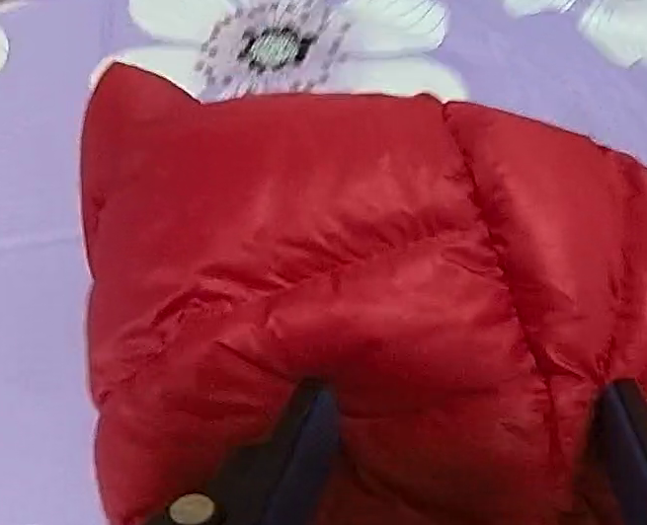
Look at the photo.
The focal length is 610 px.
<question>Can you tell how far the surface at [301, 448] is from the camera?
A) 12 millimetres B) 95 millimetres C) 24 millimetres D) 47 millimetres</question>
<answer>B</answer>
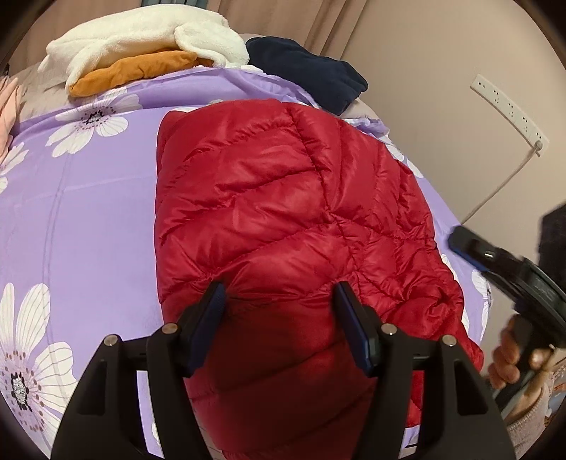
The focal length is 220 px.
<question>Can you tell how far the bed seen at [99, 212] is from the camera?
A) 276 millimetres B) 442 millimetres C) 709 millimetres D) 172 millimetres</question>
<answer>D</answer>
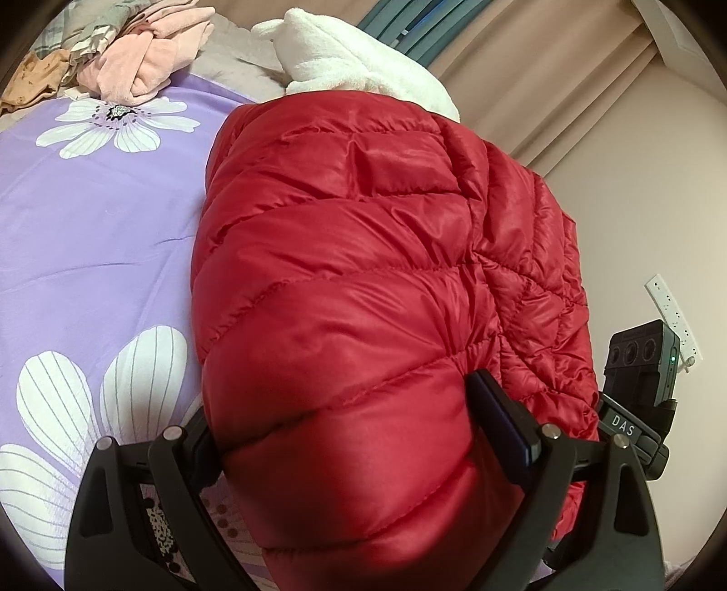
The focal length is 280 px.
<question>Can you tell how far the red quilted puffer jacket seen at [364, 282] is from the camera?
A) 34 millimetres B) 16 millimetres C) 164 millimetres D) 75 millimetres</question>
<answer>D</answer>
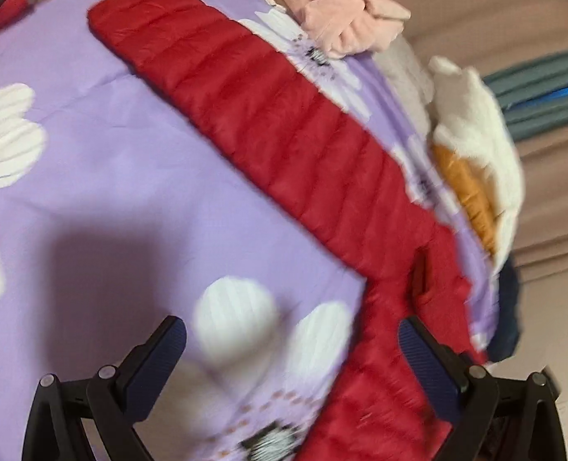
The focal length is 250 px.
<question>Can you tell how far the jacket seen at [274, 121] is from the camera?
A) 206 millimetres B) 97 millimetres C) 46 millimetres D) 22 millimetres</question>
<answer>A</answer>
